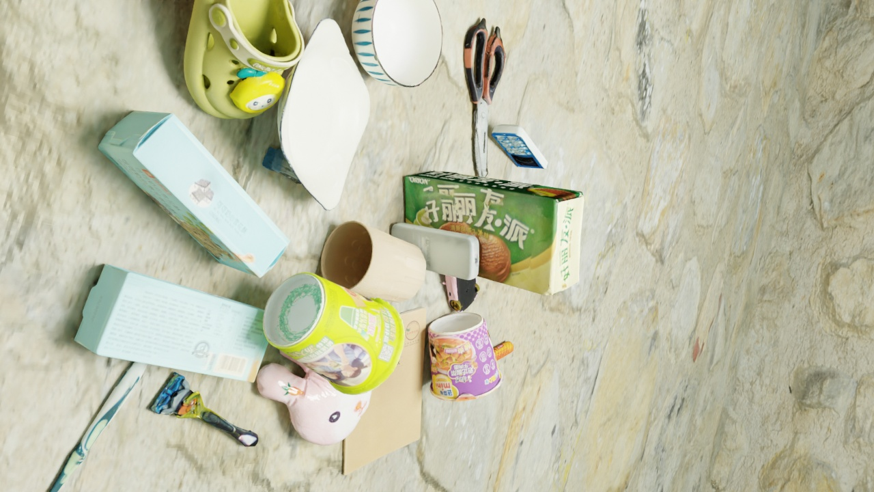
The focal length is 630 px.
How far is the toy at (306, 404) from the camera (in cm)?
75.1
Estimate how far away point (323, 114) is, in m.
0.646
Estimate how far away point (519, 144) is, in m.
0.947
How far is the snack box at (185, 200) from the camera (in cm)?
58.1
